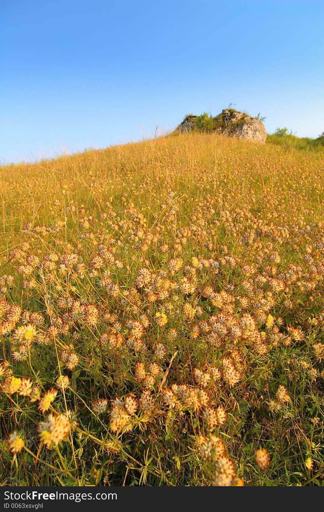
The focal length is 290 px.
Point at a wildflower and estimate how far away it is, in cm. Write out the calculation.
Location: (53, 429)
Opposite edges: (40, 442), (68, 416)
Size in the image = √((68 − 40)² + (442 − 416)²) = 38 px
Physical size ≈ 3.3 cm
Distance from the camera = focal length × physical size / size in the image = 290 × 3.3 / 38 = 25.2 cm
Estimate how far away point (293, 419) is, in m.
0.328
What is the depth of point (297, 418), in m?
0.332
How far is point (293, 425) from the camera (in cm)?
32.4
